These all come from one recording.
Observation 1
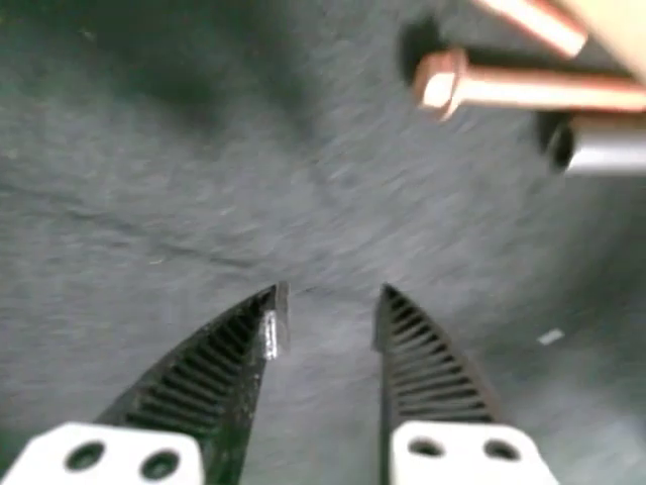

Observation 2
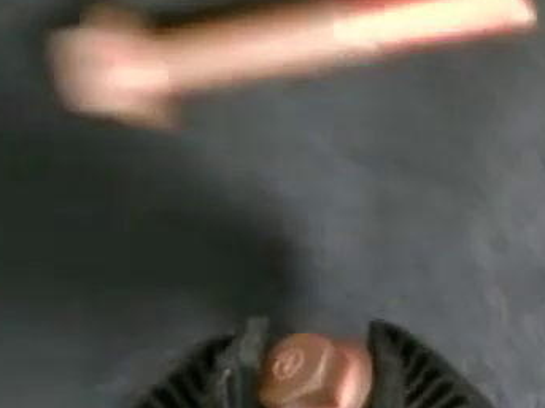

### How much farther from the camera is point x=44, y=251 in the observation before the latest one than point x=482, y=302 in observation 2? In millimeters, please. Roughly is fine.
42 millimetres

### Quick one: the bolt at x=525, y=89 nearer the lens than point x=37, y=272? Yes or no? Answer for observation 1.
yes

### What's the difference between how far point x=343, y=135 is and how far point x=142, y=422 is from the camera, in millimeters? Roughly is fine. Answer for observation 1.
63 millimetres

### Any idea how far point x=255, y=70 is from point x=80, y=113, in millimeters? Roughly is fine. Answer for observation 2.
30 millimetres

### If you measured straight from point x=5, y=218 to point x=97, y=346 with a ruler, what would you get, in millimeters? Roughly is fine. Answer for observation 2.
27 millimetres

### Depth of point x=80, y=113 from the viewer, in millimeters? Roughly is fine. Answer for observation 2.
123 millimetres

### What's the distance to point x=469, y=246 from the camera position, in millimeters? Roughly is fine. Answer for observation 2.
118 millimetres

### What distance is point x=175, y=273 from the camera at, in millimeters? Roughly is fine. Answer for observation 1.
166 millimetres

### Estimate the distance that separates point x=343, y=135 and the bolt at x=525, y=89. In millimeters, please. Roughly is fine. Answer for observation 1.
53 millimetres

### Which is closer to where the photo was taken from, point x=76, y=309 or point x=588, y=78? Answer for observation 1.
point x=588, y=78

